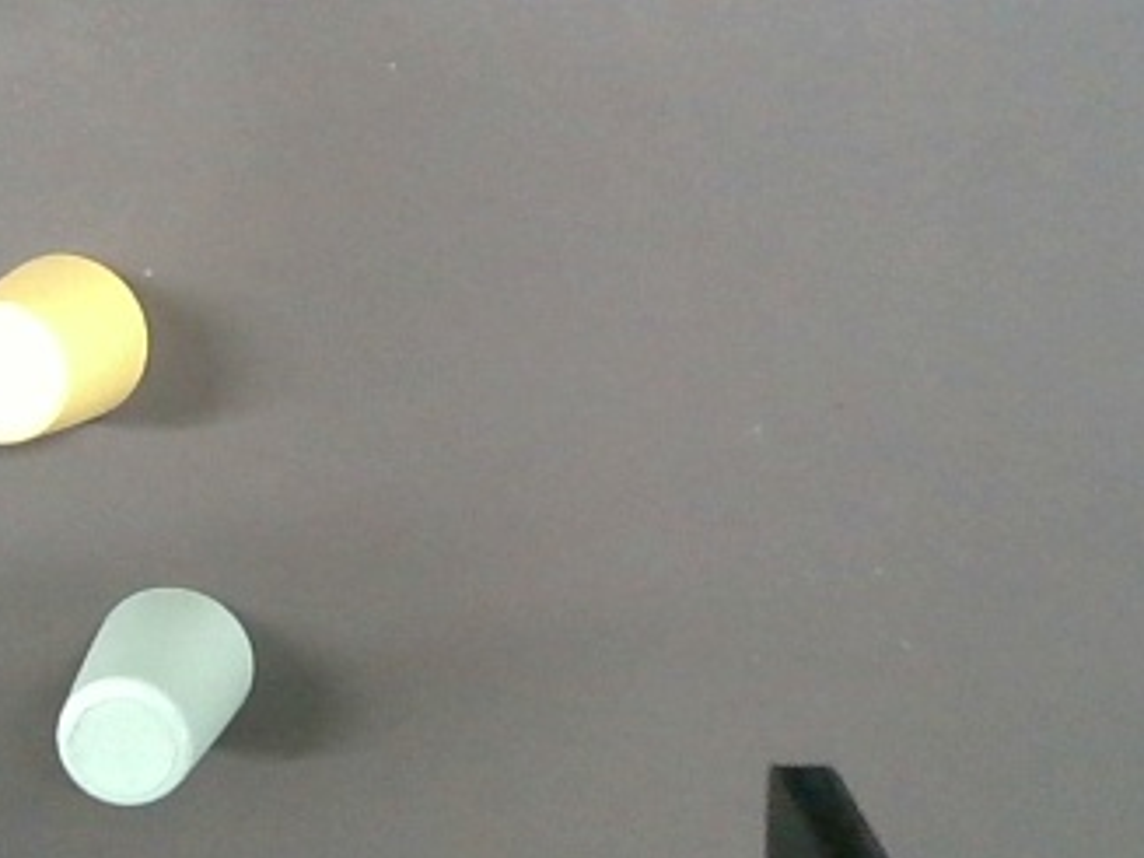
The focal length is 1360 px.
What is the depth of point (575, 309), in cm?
60.0
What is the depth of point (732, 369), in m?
0.601
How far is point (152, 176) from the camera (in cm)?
59.9
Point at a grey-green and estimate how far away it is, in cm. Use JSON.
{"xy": [155, 695], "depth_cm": 54.3}
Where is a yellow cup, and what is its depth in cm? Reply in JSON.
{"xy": [33, 355], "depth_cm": 52.6}
